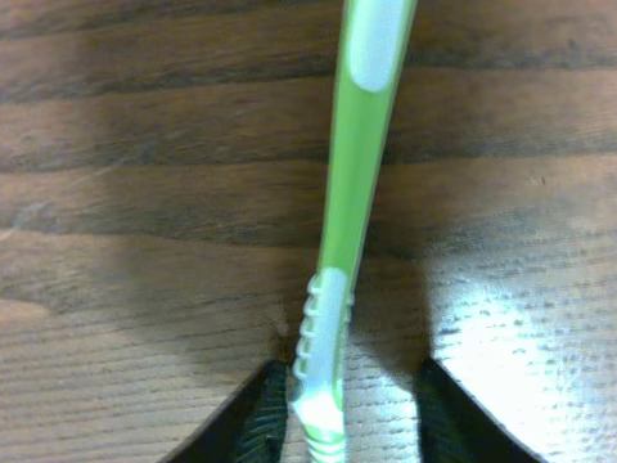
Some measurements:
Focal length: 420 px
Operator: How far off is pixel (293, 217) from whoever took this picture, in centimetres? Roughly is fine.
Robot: ~8 cm.
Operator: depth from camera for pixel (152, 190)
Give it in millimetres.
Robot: ~85 mm.
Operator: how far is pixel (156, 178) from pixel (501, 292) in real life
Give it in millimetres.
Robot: ~74 mm.
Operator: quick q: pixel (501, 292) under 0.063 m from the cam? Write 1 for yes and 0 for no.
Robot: 0
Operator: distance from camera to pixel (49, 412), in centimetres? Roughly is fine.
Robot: ~11 cm.
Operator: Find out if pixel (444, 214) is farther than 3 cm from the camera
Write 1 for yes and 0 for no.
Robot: 1
